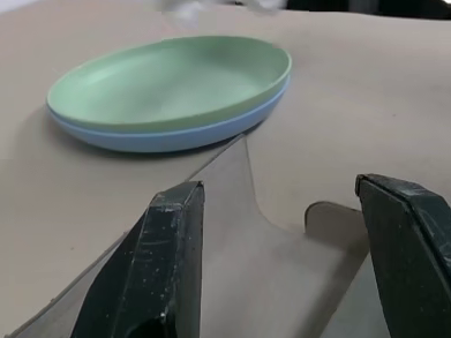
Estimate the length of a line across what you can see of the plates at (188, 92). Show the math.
Physical size ≈ 16.8 cm
Edges: (50, 115), (289, 76)
Size in the image = √((289 − 50)² + (115 − 76)²) = 242 px
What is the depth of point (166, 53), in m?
0.429
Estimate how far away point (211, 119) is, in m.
0.281
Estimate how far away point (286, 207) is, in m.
0.234
